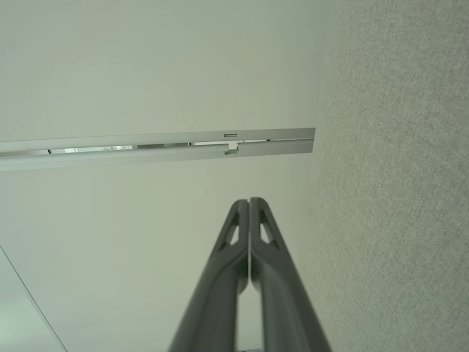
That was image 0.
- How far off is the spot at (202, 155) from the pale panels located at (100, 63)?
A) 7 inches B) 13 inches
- B
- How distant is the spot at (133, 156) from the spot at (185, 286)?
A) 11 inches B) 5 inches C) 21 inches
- C
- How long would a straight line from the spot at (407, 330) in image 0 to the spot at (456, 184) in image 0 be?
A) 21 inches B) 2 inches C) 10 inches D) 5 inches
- D
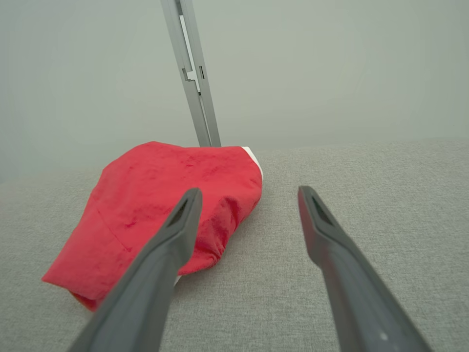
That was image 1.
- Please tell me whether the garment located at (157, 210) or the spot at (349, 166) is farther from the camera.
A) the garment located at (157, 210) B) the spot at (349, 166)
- B
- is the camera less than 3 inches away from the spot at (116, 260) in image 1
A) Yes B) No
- B
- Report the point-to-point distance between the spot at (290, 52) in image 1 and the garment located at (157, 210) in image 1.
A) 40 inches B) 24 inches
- B
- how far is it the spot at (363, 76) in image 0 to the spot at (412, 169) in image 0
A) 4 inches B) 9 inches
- A
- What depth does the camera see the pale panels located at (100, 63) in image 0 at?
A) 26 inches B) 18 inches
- A
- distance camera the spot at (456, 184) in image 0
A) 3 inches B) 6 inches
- B
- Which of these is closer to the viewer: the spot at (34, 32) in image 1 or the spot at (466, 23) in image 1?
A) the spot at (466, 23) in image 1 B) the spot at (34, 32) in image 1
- A
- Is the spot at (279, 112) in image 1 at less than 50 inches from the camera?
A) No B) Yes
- B
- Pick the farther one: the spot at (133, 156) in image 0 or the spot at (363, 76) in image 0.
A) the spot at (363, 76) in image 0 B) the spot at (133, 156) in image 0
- B
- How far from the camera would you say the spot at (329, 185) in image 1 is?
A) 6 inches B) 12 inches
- B
